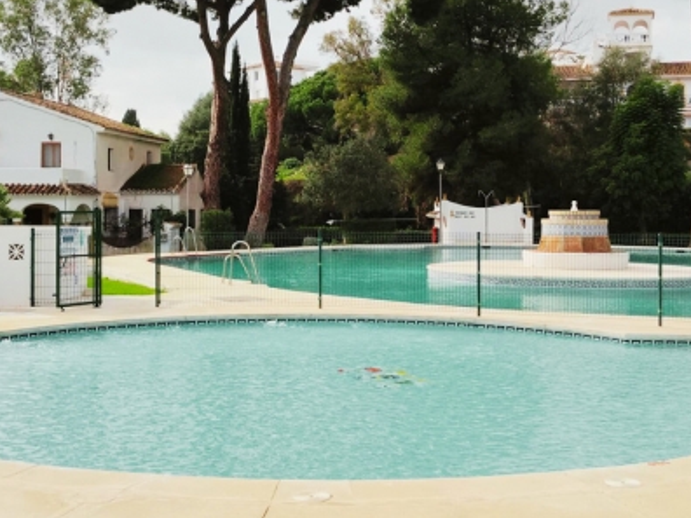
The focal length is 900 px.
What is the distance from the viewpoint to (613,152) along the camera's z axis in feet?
130

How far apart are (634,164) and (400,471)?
33.7 meters

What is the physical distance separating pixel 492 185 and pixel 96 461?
3375 cm

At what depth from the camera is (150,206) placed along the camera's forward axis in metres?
41.3

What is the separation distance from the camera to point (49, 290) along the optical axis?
56.9ft

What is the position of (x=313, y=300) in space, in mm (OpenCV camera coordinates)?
(-661, 847, 18438)

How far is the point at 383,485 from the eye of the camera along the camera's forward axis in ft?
20.0

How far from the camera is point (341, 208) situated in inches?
1529

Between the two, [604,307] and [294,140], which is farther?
[294,140]

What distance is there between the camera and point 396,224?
4092 cm

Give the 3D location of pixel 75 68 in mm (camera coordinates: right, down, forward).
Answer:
(-16146, -11396, 52960)

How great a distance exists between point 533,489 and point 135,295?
1481 centimetres

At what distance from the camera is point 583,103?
153ft

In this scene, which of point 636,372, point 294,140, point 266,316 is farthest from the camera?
point 294,140

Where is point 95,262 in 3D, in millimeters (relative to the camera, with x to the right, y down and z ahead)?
(-4907, 59, 17579)

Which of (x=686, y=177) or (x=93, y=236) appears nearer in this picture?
(x=93, y=236)

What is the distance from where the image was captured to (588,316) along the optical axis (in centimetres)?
1595

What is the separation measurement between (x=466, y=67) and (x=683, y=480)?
114 ft

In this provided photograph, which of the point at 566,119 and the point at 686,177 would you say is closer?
the point at 686,177

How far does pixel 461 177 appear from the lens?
39.9m

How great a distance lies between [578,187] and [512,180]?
3130 millimetres

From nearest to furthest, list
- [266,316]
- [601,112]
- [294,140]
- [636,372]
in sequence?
[636,372], [266,316], [601,112], [294,140]

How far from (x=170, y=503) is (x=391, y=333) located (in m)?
9.68
